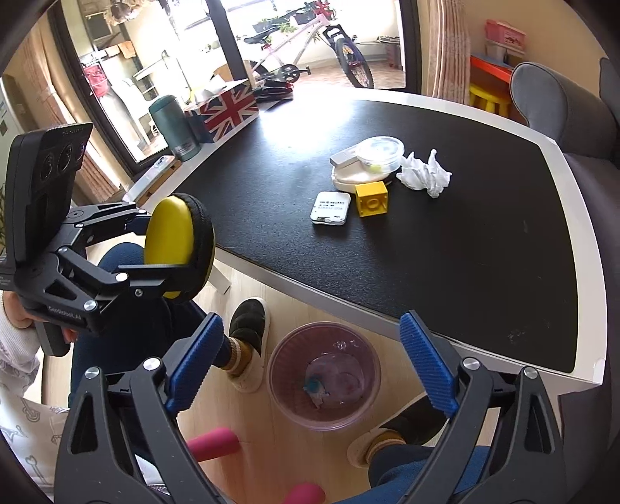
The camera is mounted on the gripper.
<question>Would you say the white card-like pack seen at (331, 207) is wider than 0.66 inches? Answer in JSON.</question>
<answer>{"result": true}</answer>
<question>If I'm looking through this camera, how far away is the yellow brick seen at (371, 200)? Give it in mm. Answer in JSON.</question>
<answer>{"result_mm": 239}</answer>
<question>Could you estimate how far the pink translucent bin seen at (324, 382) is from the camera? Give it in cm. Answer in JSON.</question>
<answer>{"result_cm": 54.1}</answer>
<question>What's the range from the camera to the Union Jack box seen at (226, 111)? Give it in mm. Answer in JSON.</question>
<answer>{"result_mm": 453}</answer>
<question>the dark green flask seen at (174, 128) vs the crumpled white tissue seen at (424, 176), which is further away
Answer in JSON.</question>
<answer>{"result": "dark green flask"}</answer>
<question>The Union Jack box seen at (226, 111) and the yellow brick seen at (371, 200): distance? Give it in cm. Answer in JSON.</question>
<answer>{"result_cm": 42.7}</answer>
